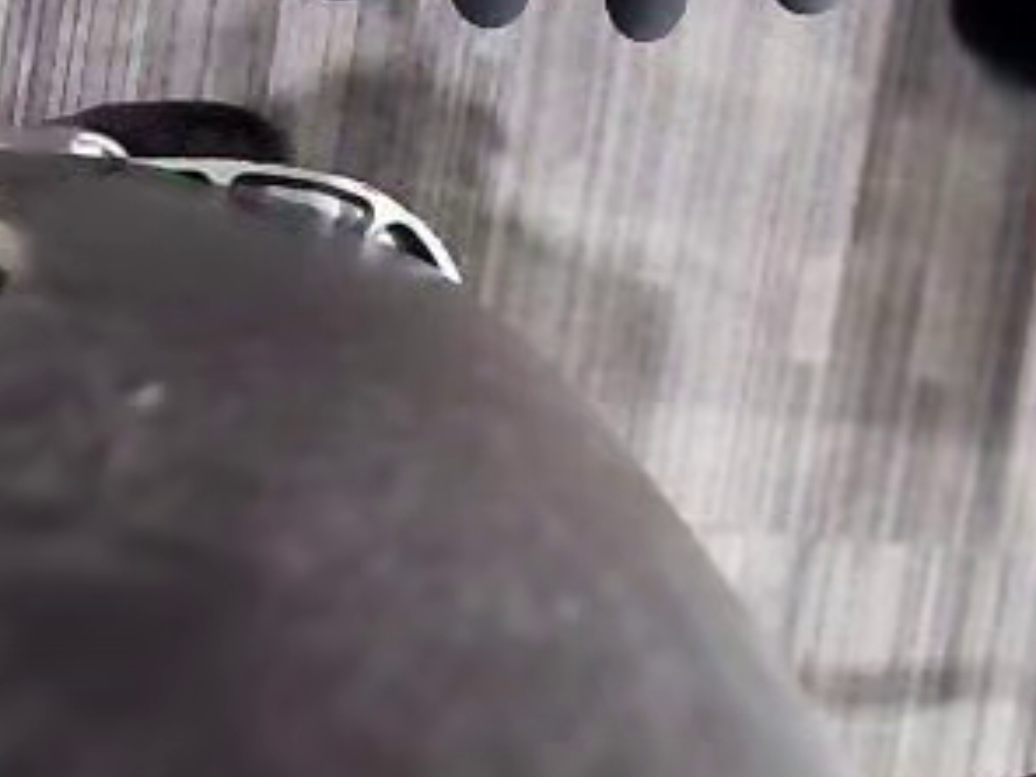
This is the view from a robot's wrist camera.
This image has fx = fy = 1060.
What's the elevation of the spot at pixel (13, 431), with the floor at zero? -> About 52.7 centimetres.
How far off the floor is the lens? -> About 62.6 centimetres.
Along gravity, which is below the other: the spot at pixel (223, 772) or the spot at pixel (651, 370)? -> The spot at pixel (651, 370).
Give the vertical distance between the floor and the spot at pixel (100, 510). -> About 53.6 centimetres.
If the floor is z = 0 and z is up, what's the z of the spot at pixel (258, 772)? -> About 55.9 centimetres.
